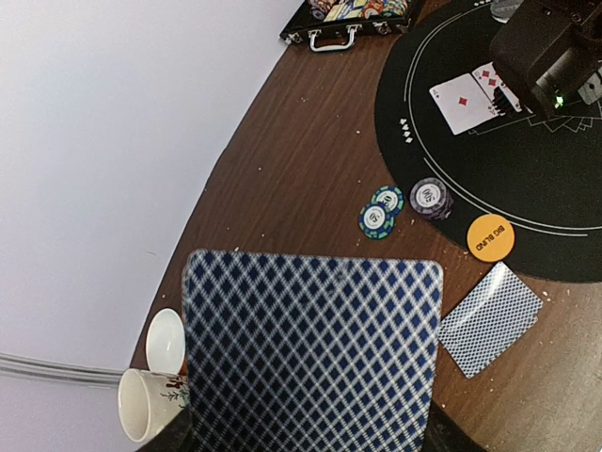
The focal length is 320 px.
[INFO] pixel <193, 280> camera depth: 6.4 centimetres
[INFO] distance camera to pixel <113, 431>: 50.0 centimetres
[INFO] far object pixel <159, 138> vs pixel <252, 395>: pixel <159, 138>
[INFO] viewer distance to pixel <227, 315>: 6.3 centimetres
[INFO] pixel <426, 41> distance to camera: 39.6 centimetres
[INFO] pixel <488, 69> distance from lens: 32.4 centimetres
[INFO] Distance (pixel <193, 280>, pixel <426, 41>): 49.1 centimetres
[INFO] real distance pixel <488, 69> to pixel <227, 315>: 42.6 centimetres
